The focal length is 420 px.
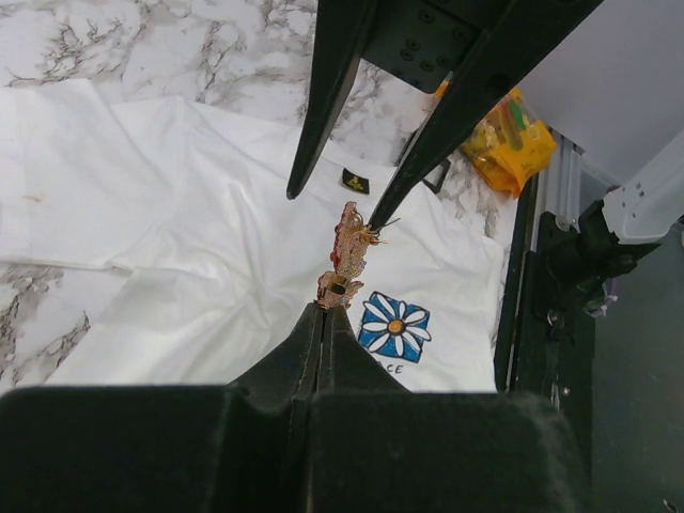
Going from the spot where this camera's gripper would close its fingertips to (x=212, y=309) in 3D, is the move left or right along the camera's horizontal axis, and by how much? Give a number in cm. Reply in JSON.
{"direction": "left", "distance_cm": 11.7}

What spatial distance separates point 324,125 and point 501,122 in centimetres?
55.5

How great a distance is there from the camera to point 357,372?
8.6cm

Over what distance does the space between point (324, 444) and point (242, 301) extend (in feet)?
1.253

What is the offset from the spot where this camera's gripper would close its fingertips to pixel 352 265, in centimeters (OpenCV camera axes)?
(0.9, -1.7, 0.2)

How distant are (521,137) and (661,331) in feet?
1.277

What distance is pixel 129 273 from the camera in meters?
0.389

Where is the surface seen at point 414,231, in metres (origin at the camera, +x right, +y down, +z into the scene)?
(0.089, -0.039, 0.536)

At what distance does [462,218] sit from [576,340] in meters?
0.235

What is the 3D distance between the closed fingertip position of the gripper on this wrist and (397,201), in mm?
56

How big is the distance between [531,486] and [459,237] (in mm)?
560

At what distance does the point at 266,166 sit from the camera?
0.489m

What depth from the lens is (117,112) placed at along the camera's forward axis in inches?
17.71

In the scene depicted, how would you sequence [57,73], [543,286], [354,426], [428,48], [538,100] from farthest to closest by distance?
[538,100]
[543,286]
[57,73]
[428,48]
[354,426]

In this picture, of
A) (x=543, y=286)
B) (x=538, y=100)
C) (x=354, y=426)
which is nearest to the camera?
(x=354, y=426)

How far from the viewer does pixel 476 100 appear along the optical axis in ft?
0.475

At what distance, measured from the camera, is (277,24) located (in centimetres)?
61.2

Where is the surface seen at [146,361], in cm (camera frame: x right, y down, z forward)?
(-17.1, 8.7, 36.0)

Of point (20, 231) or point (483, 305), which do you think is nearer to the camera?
point (20, 231)

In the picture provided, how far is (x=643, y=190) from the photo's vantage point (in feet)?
1.448

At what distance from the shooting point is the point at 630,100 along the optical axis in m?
0.691

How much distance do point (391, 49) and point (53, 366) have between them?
1.150 feet

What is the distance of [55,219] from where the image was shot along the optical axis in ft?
1.248

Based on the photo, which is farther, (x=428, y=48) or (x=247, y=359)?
(x=247, y=359)

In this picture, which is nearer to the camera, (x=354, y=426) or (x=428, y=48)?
(x=354, y=426)

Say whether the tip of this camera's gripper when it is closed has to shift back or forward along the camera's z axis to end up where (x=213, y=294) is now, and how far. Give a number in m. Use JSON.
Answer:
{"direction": "forward", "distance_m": 0.242}

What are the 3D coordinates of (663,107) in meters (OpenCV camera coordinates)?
(0.524, -0.254, 0.682)
